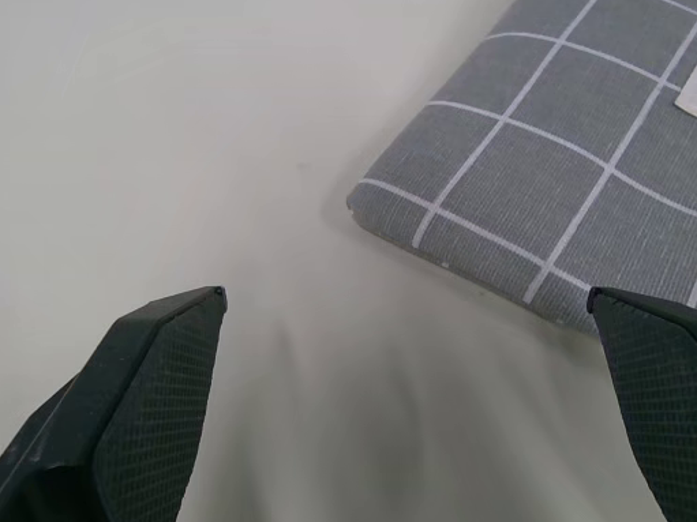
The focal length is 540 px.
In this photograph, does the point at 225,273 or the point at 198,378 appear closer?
the point at 198,378

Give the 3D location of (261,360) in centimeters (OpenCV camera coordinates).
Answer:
(-2.2, 2.5, 13.6)

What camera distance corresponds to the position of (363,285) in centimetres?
14.7

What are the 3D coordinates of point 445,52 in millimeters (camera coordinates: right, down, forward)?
(38, -82, 210)

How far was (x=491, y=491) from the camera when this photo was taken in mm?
118

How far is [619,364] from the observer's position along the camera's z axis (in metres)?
0.092

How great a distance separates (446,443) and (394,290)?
42 millimetres

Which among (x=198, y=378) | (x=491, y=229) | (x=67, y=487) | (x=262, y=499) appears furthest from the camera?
(x=491, y=229)

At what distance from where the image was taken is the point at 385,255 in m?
0.153

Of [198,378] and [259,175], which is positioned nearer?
[198,378]

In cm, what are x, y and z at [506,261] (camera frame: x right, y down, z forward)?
(4.2, 0.0, 14.1)

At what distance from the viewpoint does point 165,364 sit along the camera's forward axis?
2.98 inches

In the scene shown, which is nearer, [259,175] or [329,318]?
[329,318]

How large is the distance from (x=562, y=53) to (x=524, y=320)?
94 millimetres

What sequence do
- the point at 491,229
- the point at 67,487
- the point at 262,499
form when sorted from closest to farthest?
the point at 67,487 < the point at 262,499 < the point at 491,229

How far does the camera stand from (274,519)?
0.381 ft

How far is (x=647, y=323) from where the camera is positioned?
0.082 meters

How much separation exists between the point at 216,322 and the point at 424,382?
0.054 meters

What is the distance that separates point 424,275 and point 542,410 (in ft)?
0.153

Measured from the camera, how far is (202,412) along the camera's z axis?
0.095m

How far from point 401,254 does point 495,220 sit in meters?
0.028

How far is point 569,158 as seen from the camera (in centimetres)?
15.6
